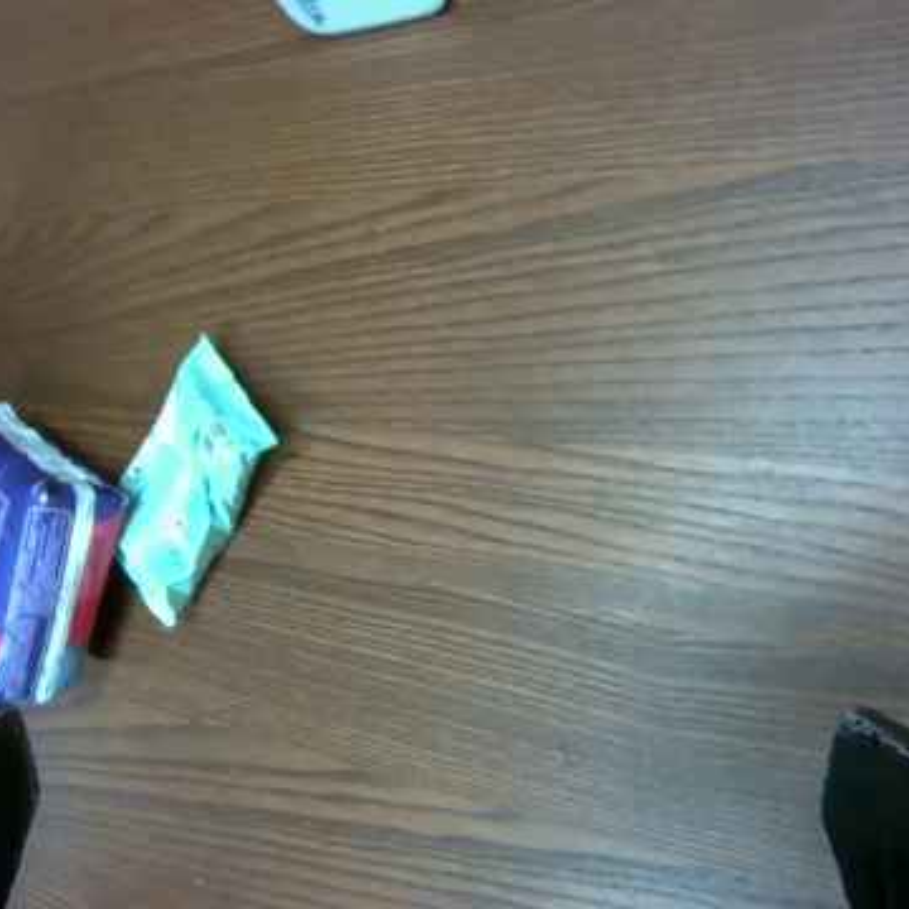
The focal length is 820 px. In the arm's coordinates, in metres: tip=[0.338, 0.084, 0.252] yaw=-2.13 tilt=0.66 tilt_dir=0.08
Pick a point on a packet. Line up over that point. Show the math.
Packet: at (188, 478)
Where the gripper would land: (699, 589)
Gap right in the picture ~ -0.247 m
Gap up in the picture ~ 0.048 m
Picture right, in the arm's axes = (cos(yaw), sin(yaw)) = (cos(-2.13), sin(-2.13)) = (-0.531, -0.848)
Picture up, in the arm's axes = (-sin(yaw), cos(yaw)) = (0.848, -0.531)
Move = gap right * picture right + gap up * picture up = -0.247 * (-0.531, -0.848) + 0.048 * (0.848, -0.531) = (0.172, 0.184) m
Target = tip + move = (0.338, 0.084) + (0.172, 0.184) = (0.510, 0.268) m
Length of the move = sqrt(0.172**2 + 0.184**2) = 0.252 m
Lined up to begin with (within 0.02 m)? 0.252 >= 0.02, so no
